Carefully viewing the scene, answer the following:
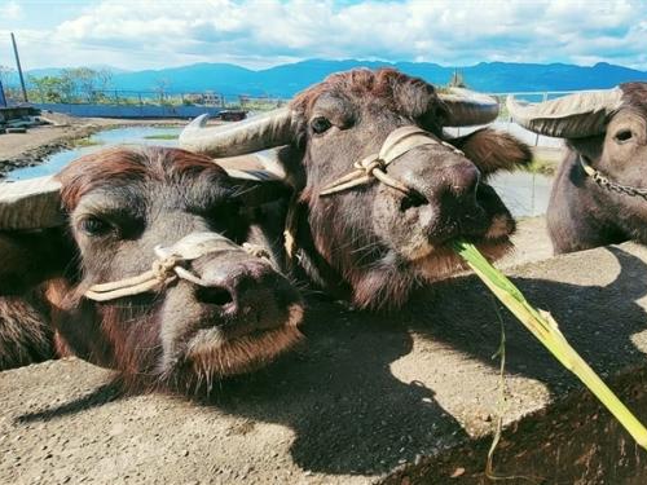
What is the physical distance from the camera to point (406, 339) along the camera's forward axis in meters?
2.56

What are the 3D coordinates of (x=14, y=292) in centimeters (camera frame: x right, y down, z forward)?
(-137, 22, 219)

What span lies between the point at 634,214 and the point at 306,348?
3004 millimetres

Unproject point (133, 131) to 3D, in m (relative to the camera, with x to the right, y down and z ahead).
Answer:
(-16.75, -9.84, 43.45)

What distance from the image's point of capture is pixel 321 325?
2736 millimetres

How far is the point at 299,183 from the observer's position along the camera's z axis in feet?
10.3

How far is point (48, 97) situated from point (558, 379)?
9141 centimetres

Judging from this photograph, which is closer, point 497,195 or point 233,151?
point 497,195

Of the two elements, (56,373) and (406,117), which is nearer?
(56,373)

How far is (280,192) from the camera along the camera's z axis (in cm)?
316

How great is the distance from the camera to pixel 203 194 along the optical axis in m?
2.28

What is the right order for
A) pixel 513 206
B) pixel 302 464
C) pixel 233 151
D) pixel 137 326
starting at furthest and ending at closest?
pixel 513 206
pixel 233 151
pixel 137 326
pixel 302 464

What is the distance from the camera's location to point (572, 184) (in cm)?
472

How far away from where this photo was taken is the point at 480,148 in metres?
3.16

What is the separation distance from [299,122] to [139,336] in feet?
5.59

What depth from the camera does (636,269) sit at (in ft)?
11.6

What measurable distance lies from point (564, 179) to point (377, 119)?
3.11 m

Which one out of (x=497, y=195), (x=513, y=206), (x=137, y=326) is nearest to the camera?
(x=137, y=326)

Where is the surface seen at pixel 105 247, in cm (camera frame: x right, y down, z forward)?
(-94, 2, 211)

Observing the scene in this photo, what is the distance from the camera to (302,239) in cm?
312

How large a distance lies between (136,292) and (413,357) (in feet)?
4.25

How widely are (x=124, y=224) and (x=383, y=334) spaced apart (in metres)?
1.40

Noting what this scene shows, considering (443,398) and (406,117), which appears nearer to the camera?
(443,398)
